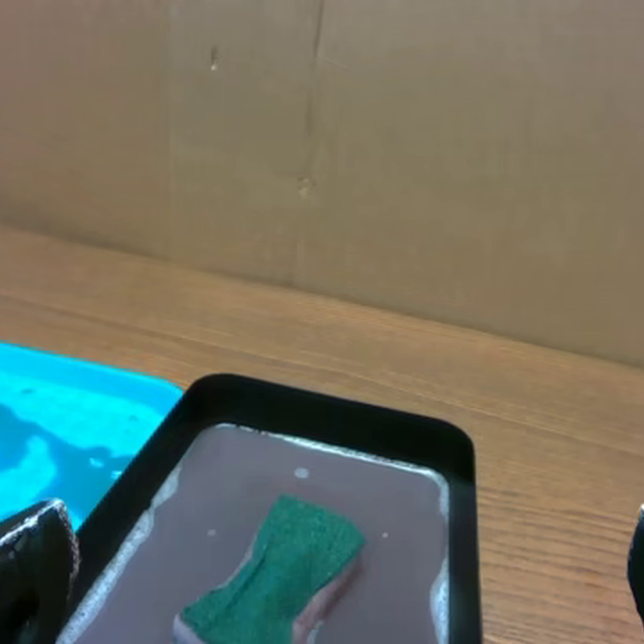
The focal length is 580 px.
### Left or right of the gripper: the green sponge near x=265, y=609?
Left.

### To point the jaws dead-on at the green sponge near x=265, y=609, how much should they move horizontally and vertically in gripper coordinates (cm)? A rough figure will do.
4 cm to the left, 15 cm down.

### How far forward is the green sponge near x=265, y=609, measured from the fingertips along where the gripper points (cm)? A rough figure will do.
About 11 cm.

